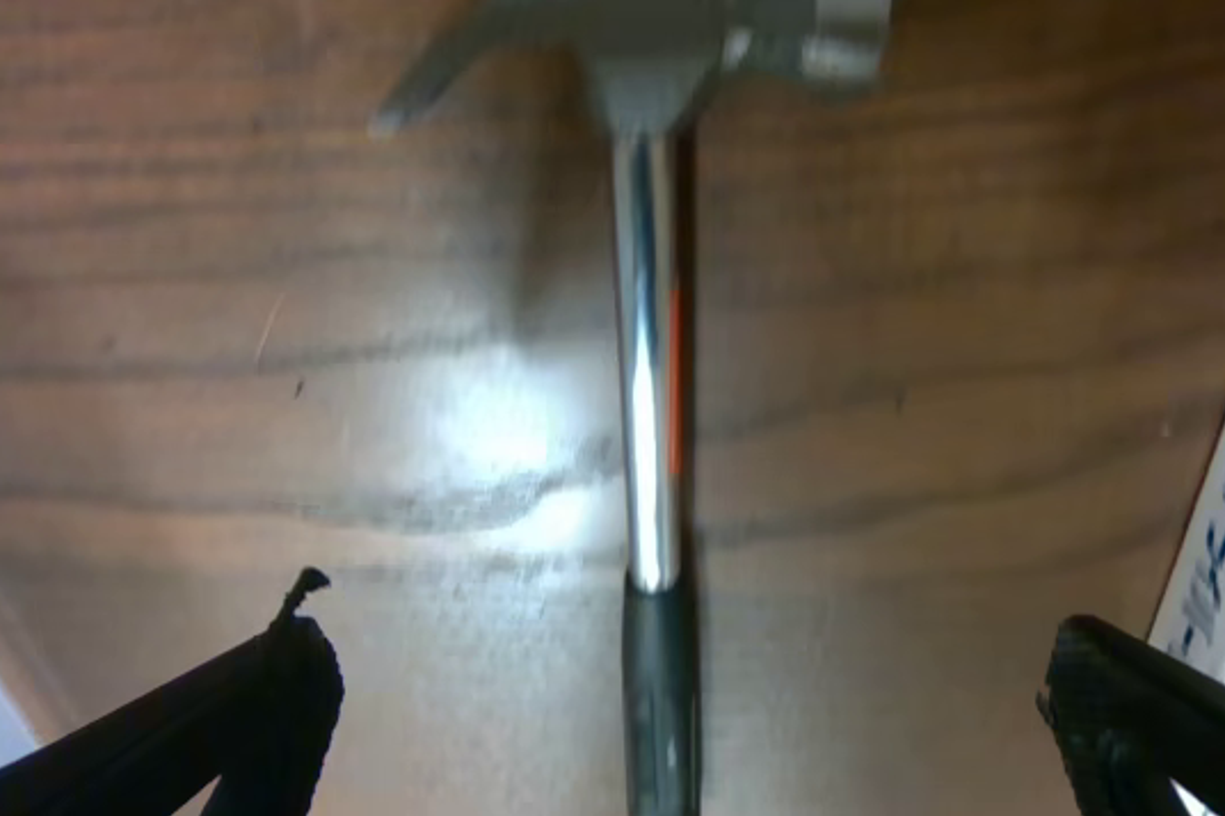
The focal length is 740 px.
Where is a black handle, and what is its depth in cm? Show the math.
Pixel: (659, 625)
Endpoints: (624, 700), (697, 697)
Apparent span = sqrt((697 - 624)^2 + (700 - 697)^2) = 73 px
Actual span ≈ 1.5 cm
Distance from the camera = focal length * actual span / apparent span = 740 * 1.5 / 73 = 15.2 cm
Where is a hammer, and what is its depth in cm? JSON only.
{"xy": [659, 46], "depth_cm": 9.1}
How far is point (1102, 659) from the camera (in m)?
0.084
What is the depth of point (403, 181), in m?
0.115
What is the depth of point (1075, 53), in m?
0.102
